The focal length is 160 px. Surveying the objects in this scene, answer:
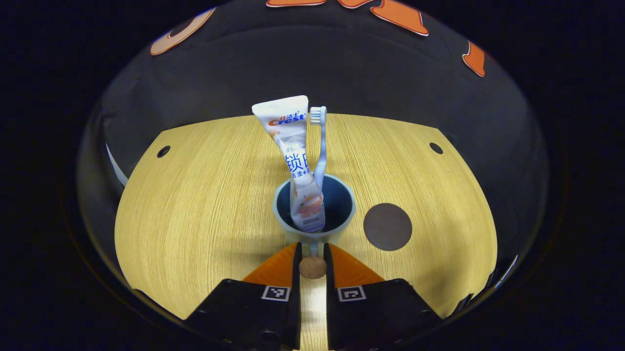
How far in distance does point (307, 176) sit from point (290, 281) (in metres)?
0.10

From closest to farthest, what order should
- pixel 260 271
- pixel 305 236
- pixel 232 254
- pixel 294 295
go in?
pixel 294 295
pixel 260 271
pixel 305 236
pixel 232 254

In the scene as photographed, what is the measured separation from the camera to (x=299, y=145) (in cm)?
12.8

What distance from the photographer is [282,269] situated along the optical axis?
0.09 metres

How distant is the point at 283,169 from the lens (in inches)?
12.66

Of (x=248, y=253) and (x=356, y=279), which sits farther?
(x=248, y=253)

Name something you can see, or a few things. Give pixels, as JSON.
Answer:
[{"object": "dark round coaster", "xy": [388, 227]}, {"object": "toothpaste", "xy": [293, 146]}, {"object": "light wood-grain bench", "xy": [205, 205]}, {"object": "blue-grey cup", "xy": [313, 238]}]

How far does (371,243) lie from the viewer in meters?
0.23

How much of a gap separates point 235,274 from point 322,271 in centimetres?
17.8

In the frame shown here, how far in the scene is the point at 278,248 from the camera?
0.22 meters

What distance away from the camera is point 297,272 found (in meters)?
0.09

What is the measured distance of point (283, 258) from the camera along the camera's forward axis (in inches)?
4.37

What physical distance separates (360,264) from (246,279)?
8.3cm

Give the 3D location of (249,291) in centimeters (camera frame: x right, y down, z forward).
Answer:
(-3.5, 7.2, 6.1)

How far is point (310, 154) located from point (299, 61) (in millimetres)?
267

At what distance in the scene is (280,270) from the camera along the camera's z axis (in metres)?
0.09

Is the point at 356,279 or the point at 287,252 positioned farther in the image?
the point at 287,252

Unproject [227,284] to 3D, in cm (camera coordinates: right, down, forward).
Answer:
(-5.0, 7.2, 6.3)
